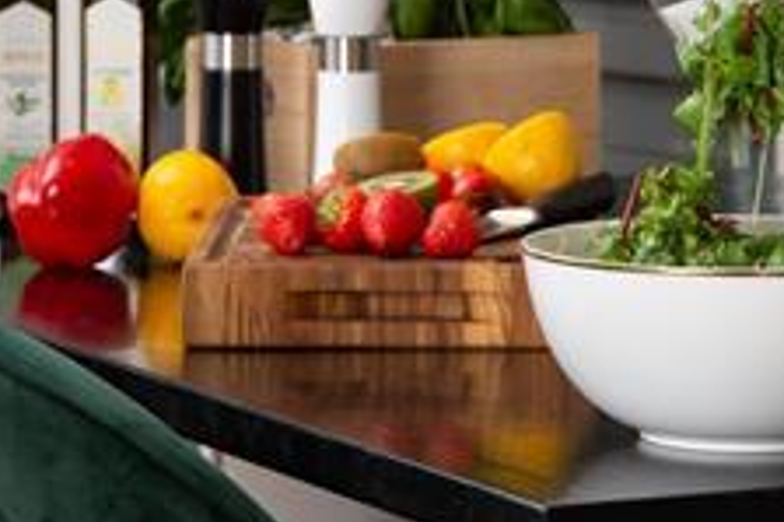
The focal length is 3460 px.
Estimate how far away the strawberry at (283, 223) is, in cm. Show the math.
Opposite edges: (252, 224), (316, 225)
True size ≈ 4.1 cm
Size in pixels = √((316 − 252)² + (225 − 224)²) = 64 px
Depth = focal length × true size / size in pixels = 3460 × 4.1 / 64 = 221.7 cm
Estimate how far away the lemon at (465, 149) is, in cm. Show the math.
Opposite edges: (423, 143), (506, 131)
True size ≈ 6.1 cm
Size in pixels = √((506 − 423)² + (143 − 131)²) = 84 px
Depth = focal length × true size / size in pixels = 3460 × 6.1 / 84 = 251.3 cm
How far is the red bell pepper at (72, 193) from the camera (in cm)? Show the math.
Opposite edges: (79, 133), (78, 269)
True size ≈ 10.0 cm
Size in pixels = √((79 − 78)² + (269 − 133)²) = 136 px
Depth = focal length × true size / size in pixels = 3460 × 10.0 / 136 = 254.4 cm
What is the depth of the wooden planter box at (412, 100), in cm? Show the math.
Opposite edges: (185, 110), (601, 110)
True size ≈ 33.7 cm
Size in pixels = 601 − 185 = 416 px
Depth = focal length × true size / size in pixels = 3460 × 33.7 / 416 = 280.3 cm
